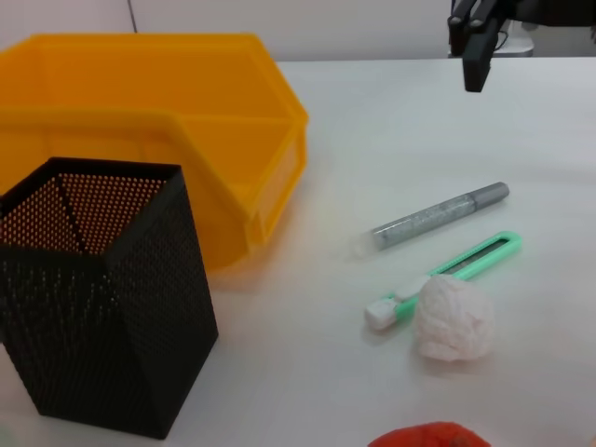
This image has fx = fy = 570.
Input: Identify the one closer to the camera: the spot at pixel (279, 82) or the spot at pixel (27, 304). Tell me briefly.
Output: That's the spot at pixel (27, 304).
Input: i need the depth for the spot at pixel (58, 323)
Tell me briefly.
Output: That's 23.8 centimetres.
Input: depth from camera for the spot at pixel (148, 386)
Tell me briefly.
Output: It's 25.1 centimetres away.
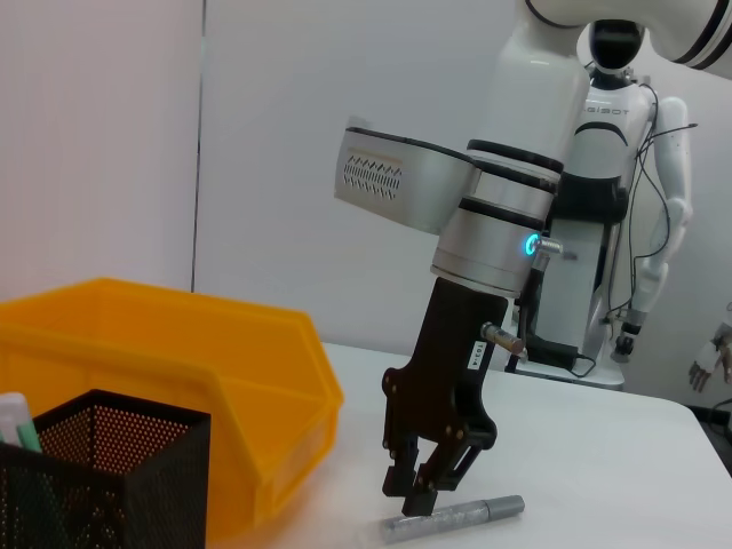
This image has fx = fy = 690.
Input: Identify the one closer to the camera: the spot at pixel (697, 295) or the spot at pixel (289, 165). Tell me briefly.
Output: That's the spot at pixel (289, 165).
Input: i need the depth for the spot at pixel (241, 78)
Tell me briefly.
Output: That's 82.8 centimetres.
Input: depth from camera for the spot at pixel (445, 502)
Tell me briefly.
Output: It's 50.7 centimetres away.
